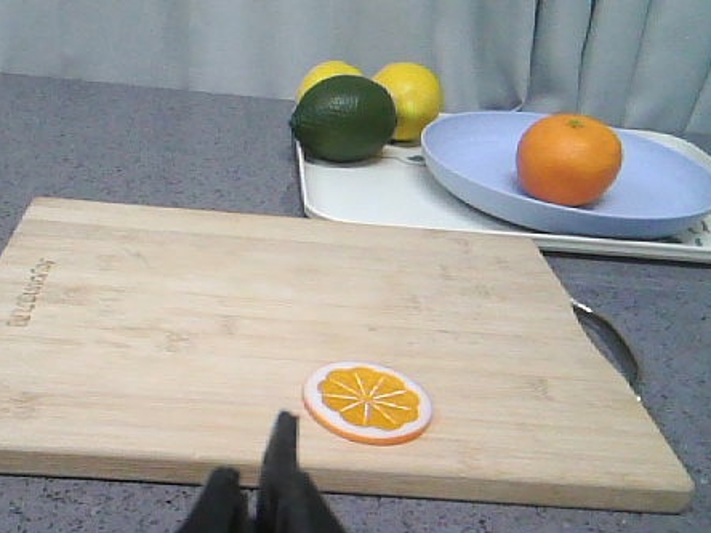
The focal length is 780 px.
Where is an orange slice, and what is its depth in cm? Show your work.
Position in the image: (364, 400)
Endpoints: (302, 392), (432, 413)
Apparent size = sqrt((432 - 302)^2 + (413 - 392)^2) = 132 px
True size: about 5.8 cm
Distance = focal length * true size / apparent size = 780 * 5.8 / 132 = 34.3 cm
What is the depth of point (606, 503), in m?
0.336
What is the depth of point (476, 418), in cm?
35.7
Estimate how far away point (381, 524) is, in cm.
32.0
